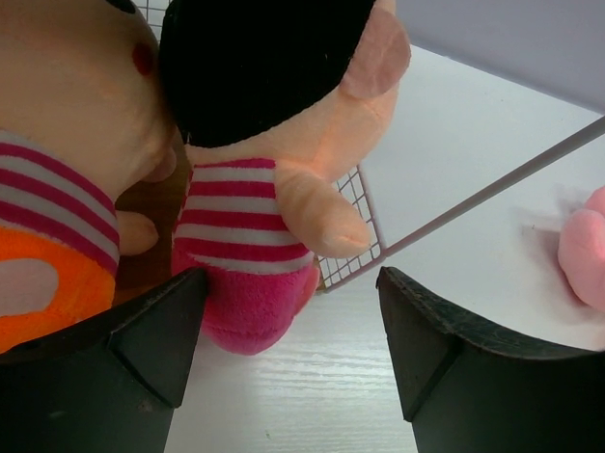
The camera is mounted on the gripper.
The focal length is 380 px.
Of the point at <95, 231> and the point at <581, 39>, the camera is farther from the point at <581, 39>.
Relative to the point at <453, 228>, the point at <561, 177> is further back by 8.8 cm.
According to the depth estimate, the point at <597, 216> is 30.5 cm from the camera.
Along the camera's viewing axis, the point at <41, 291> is 11.2 cm out.
